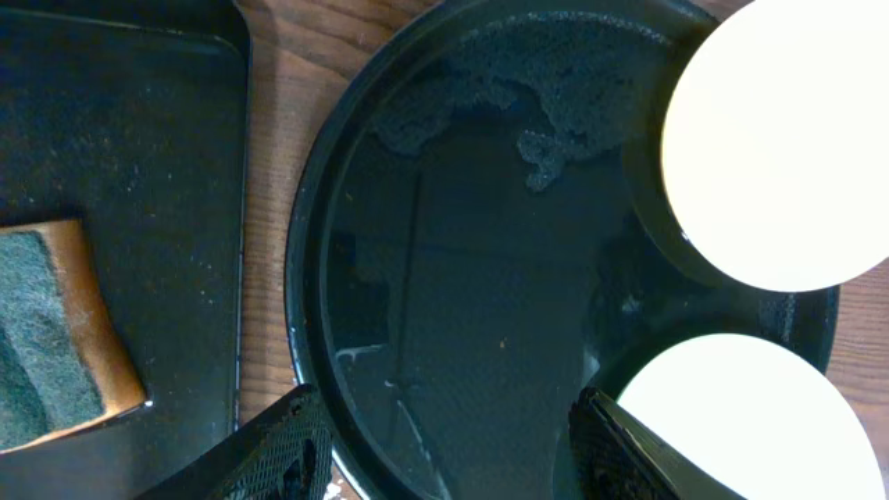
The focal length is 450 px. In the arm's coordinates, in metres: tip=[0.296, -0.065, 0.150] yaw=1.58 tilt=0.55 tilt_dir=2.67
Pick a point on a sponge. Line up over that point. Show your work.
Sponge: at (70, 382)
Spot straight below the gripper: (366, 319)
Error right in the image ~ -0.127 m
Error up in the image ~ -0.021 m
Image right, in the arm's axes = (cos(yaw), sin(yaw)) = (cos(1.58), sin(1.58)) = (-0.009, 1.000)
Image up, in the arm's axes = (-sin(yaw), cos(yaw)) = (-1.000, -0.009)
Move = error right * image right + error up * image up = -0.127 * (-0.009, 1.000) + (-0.021) * (-1.000, -0.009) = (0.022, -0.127) m
New position = tip + move = (0.296, -0.065) + (0.022, -0.127) = (0.318, -0.192) m
Distance to move = sqrt(0.022**2 + (-0.127)**2) = 0.129 m
Already lined up (within 0.02 m)? 0.129 >= 0.02, so no
